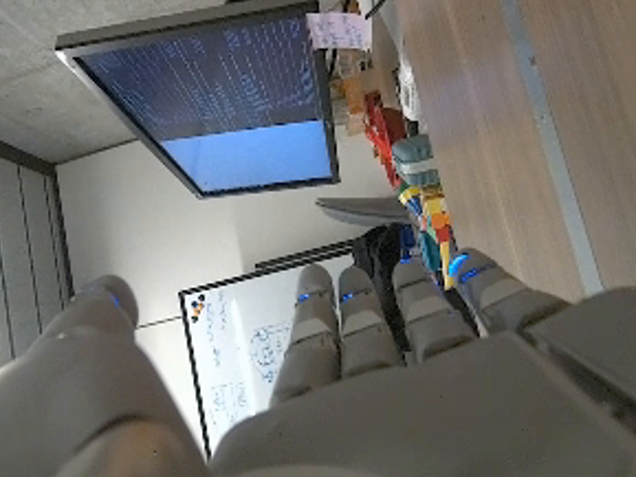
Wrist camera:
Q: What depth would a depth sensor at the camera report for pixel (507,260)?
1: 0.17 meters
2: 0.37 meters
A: 2
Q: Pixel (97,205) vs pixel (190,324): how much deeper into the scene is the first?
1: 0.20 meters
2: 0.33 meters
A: 2
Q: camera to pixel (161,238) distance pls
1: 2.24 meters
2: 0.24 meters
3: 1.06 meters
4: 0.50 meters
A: 1
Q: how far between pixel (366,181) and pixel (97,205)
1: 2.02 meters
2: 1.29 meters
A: 2
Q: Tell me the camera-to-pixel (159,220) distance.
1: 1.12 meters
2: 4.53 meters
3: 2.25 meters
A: 3
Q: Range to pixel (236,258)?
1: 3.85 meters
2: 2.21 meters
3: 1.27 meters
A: 2
